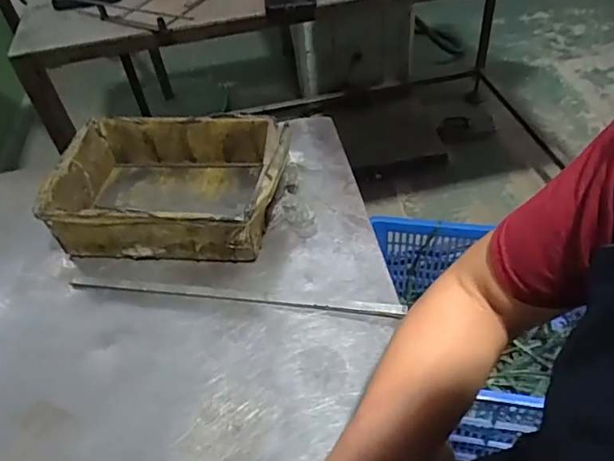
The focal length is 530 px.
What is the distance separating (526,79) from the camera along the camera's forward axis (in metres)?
1.769

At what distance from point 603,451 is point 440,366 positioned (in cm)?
11.1

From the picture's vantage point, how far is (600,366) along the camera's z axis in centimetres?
28.0

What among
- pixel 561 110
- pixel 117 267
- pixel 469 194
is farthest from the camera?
pixel 561 110

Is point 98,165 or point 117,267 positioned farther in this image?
point 98,165

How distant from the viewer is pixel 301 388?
484 mm

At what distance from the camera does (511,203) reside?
147.8cm

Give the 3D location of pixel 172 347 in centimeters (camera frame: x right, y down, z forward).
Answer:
(-13.0, 11.4, 51.5)

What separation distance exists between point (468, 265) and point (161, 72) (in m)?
1.707

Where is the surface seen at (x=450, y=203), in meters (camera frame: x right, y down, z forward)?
(0.423, -0.081, 1.532)

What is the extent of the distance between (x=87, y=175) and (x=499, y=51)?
1.561 metres

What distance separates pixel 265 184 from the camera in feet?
1.825

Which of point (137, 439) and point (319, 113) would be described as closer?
point (137, 439)

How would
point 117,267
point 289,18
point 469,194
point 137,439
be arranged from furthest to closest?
point 469,194 → point 289,18 → point 117,267 → point 137,439

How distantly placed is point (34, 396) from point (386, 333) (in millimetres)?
334

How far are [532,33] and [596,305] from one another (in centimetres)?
184.1

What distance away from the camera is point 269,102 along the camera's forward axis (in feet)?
6.110

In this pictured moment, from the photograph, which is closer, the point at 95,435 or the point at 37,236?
the point at 95,435

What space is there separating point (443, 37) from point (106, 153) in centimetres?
149.4

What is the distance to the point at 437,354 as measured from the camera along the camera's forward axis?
36.4 centimetres

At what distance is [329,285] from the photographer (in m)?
0.557

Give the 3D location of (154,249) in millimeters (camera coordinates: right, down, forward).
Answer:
(-167, 20, 581)

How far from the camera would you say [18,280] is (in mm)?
584
